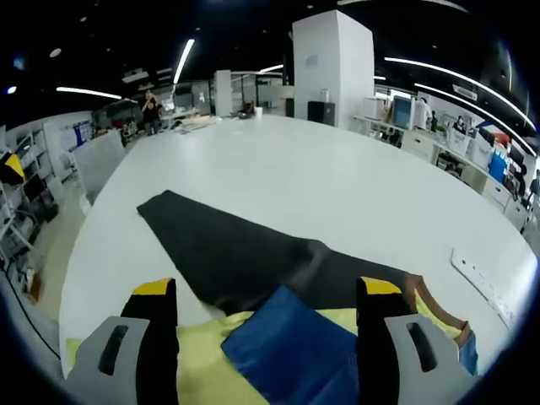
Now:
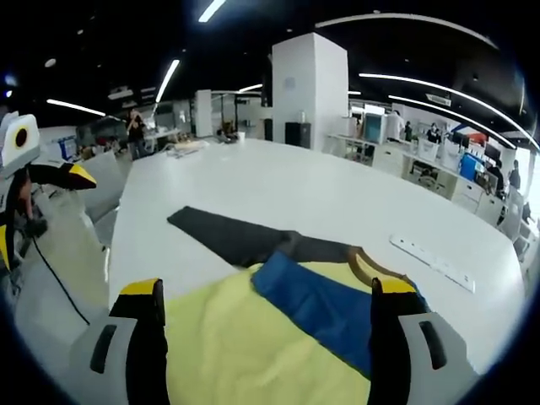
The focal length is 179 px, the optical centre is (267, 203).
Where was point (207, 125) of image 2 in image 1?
[227, 105]
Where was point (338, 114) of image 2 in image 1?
[364, 95]
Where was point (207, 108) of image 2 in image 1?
[227, 88]
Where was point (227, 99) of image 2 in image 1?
[248, 80]
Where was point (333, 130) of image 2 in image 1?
[359, 111]
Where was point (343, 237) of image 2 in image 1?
[394, 255]
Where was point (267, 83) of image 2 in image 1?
[288, 61]
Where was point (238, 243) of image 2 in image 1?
[220, 258]
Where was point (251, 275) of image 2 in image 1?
[224, 335]
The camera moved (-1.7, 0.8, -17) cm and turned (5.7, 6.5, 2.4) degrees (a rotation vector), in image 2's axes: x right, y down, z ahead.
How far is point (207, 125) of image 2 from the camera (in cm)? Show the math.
Match in image 1: (227, 105)
Lens distortion: too large to triangulate
Estimated depth: about 612.7 cm
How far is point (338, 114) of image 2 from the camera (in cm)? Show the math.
Match in image 1: (364, 95)
Lens distortion: too large to triangulate
Estimated depth: about 275.9 cm
